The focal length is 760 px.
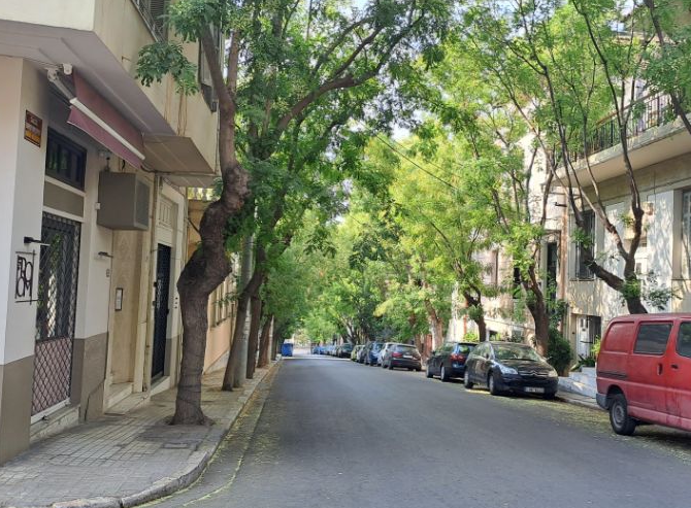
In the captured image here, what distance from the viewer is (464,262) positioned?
27815mm

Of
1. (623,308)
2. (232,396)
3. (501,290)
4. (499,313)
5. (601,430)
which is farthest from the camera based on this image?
(499,313)

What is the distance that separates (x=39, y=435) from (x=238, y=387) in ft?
30.5

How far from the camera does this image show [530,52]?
54.3ft

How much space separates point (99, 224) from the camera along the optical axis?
37.3ft

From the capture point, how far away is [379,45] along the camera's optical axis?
11784mm

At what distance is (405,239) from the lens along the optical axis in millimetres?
30760

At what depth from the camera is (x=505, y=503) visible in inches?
261

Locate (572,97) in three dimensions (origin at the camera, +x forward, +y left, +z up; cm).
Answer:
(1644, -501, 345)

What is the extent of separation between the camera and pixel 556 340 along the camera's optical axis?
24.4 m

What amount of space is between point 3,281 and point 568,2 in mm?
12892

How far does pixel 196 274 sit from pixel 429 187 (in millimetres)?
18590

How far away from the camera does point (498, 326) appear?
1386 inches

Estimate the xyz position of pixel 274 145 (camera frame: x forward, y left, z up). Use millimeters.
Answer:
(11731, 1073, 1658)

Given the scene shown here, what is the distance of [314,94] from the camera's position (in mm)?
11081

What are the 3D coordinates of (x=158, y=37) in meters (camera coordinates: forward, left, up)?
(10.36, 2.49, 2.90)

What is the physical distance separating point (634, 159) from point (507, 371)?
656 centimetres

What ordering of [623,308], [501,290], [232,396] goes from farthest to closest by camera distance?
[501,290], [623,308], [232,396]

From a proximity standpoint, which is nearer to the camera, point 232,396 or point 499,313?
point 232,396

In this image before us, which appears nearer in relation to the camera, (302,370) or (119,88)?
(119,88)

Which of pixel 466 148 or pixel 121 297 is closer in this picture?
pixel 121 297

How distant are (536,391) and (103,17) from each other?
45.7ft

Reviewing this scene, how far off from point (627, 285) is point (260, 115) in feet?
27.1
